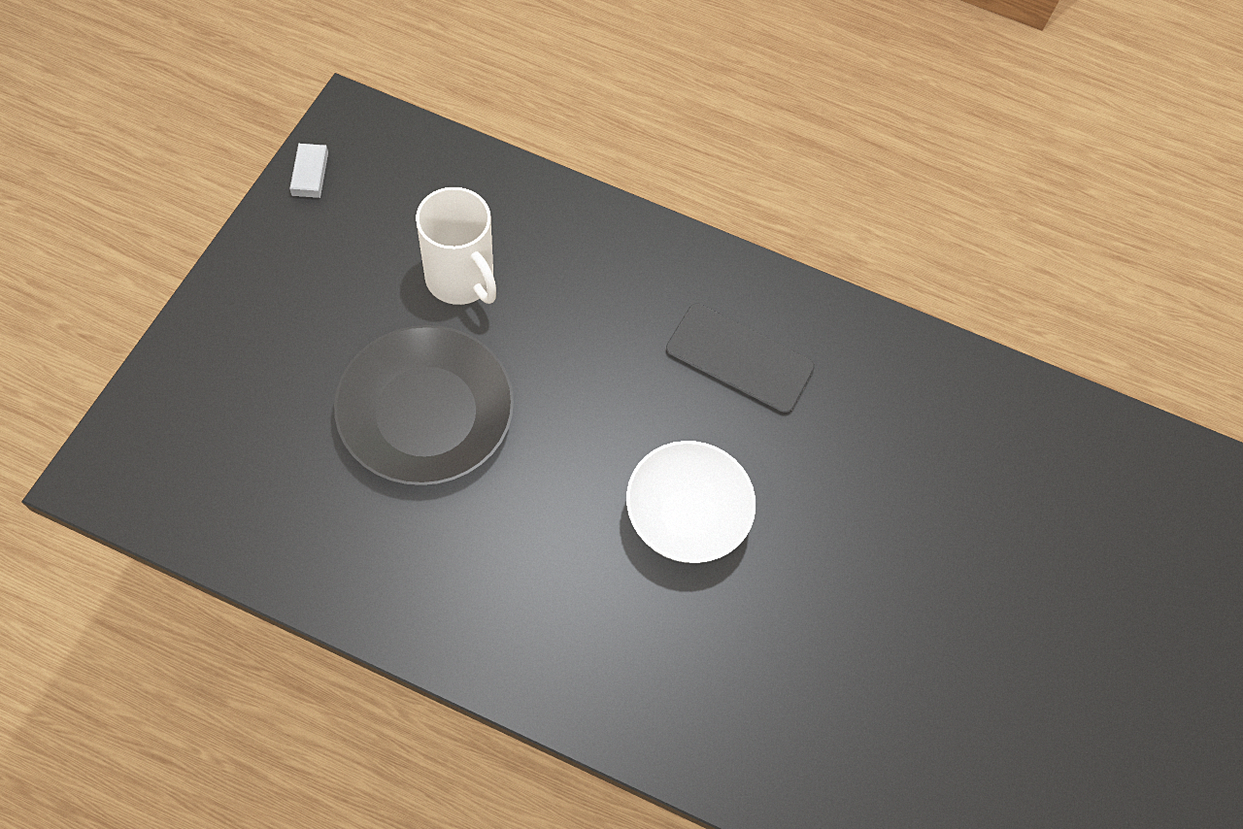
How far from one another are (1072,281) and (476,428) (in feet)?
4.84

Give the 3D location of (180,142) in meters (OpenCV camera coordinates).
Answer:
(-0.854, -0.527, 2.244)

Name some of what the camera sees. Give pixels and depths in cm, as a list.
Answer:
- phone [740, 358]: 130.0 cm
- block [309, 170]: 135.6 cm

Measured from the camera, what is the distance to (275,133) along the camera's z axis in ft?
7.45

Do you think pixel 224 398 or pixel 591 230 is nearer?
pixel 224 398

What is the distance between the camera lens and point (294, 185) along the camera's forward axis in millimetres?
1345

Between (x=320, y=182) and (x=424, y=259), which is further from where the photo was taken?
(x=320, y=182)

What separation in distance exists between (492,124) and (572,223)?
1.03m

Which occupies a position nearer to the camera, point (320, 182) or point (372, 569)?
point (372, 569)

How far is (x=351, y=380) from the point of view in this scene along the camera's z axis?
124.1 cm

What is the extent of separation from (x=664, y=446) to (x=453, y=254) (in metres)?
0.30

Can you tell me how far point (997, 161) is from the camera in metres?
2.37

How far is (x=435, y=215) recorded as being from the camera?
127.0 centimetres

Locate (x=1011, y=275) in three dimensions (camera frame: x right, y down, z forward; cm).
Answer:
(75.8, -27.1, 225.3)

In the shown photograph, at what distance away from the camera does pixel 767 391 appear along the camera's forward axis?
1285mm

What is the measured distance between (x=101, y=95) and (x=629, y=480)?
165.3 cm

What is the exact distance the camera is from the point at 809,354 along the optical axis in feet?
4.33

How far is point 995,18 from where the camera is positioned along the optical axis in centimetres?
253.9
